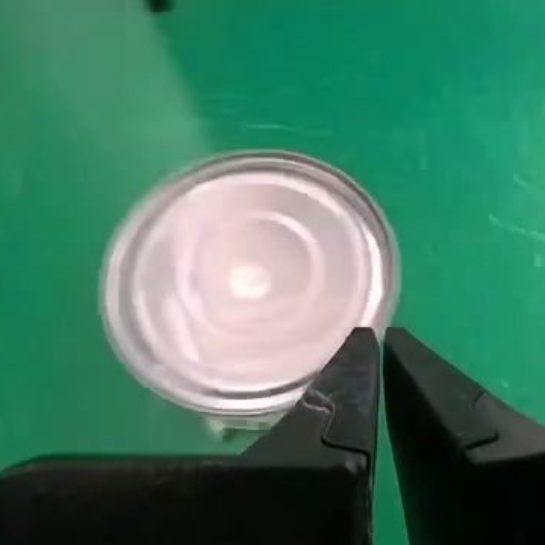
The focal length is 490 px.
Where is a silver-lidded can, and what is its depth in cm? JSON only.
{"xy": [250, 271], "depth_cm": 15.2}
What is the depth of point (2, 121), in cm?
21.9
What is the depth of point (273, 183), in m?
0.16
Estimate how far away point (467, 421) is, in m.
0.07
